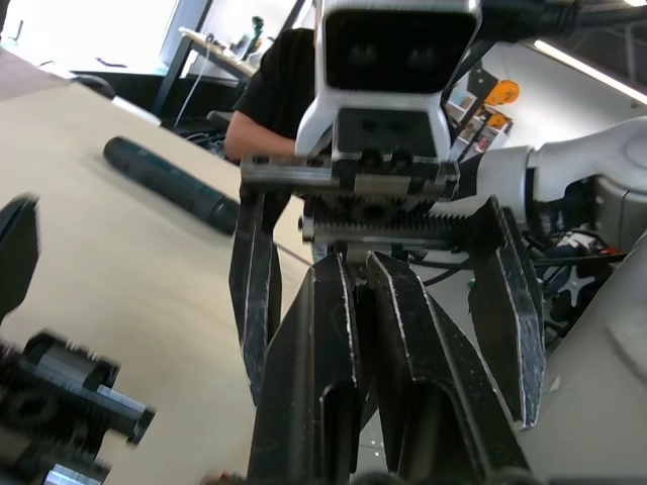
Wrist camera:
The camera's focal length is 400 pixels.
From the camera's viewpoint, the farther of pixel (257, 122) and the electric screwdriver @ (167, 182) is pixel (257, 122).
In camera coordinates, the person @ (272, 102) has a depth of 917 mm.
The distance between the camera and pixel (495, 166) comes out to 286 mm.
The range from the camera to pixel (286, 79) is 908 mm.
The picture puts pixel (26, 403) at a depth of 121 mm.
